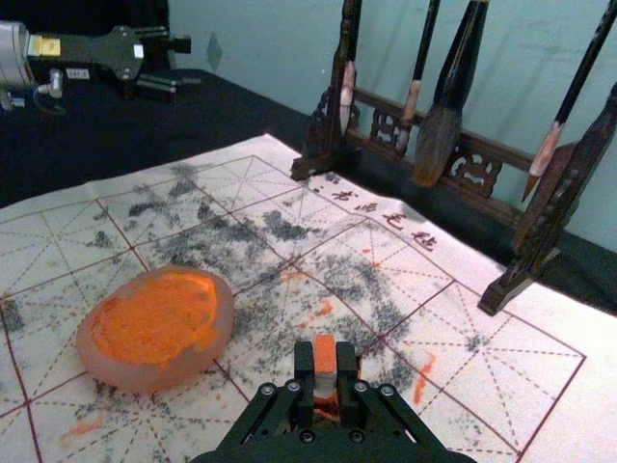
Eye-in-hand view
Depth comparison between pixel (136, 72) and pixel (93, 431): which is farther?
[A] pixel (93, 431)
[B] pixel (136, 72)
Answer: [B]
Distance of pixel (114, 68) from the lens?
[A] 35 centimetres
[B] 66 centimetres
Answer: [A]
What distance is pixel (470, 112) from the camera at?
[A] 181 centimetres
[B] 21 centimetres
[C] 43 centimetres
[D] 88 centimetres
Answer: [C]
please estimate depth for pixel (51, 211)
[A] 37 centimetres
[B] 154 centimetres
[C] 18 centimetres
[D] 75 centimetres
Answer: [A]
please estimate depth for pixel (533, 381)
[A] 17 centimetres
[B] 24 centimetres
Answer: [B]
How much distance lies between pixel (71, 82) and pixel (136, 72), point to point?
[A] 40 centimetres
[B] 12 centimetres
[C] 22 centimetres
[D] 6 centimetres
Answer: [D]
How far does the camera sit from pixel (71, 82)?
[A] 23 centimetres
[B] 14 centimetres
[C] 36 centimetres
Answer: [C]
